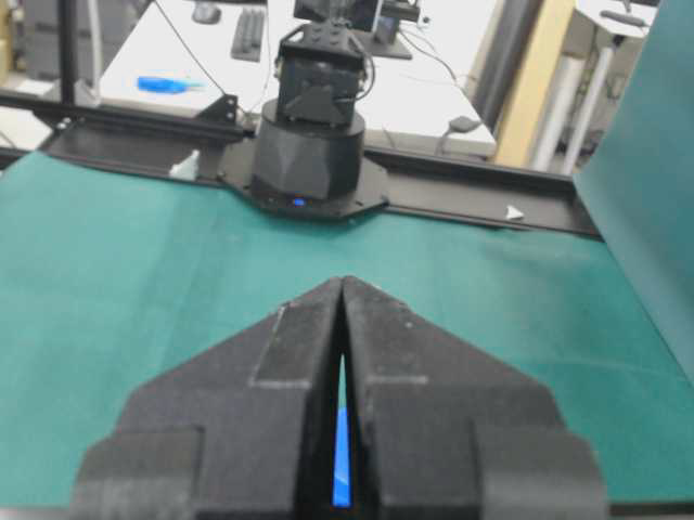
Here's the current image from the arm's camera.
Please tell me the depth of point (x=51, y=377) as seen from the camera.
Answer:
~49 centimetres.
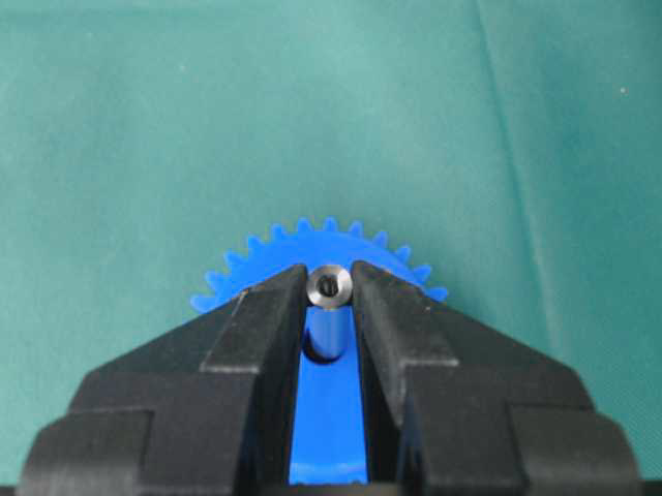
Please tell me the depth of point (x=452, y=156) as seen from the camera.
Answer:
~25 centimetres.
